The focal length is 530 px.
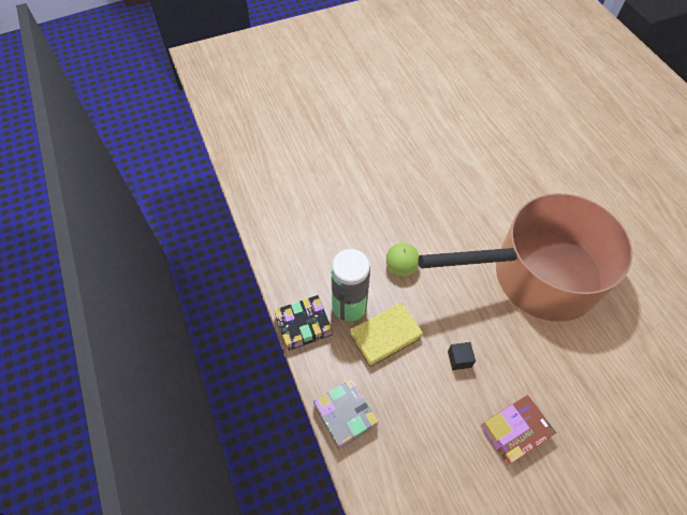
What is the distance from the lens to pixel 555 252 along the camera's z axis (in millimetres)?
1006

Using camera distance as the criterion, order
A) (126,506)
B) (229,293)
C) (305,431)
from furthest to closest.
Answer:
(229,293)
(305,431)
(126,506)

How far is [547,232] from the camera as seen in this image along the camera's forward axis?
1.03 meters

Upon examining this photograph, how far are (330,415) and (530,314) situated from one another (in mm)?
402

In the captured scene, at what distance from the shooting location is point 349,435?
0.81 metres

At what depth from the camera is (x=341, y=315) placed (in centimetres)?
91.8

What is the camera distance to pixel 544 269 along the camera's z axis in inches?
38.87

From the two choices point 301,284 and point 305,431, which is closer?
point 301,284

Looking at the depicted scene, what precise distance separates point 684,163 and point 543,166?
11.88 inches

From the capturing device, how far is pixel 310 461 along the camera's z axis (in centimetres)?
164.1

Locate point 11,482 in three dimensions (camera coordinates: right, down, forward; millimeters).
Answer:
(-1009, 683, 1607)

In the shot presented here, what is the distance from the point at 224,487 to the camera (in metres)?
1.43

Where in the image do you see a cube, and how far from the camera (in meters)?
[461, 355], 0.870 meters

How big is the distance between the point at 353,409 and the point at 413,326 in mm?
176

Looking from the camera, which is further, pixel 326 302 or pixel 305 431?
pixel 305 431

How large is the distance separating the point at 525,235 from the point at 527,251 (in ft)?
0.12

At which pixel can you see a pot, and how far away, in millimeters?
(557, 254), 1004 millimeters

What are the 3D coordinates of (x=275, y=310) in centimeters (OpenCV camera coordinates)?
(-11.8, 9.2, 91.3)

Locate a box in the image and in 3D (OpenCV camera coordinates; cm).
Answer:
(303, 322), at (-6.9, 11.1, 90.2)

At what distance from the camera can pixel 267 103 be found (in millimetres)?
1210
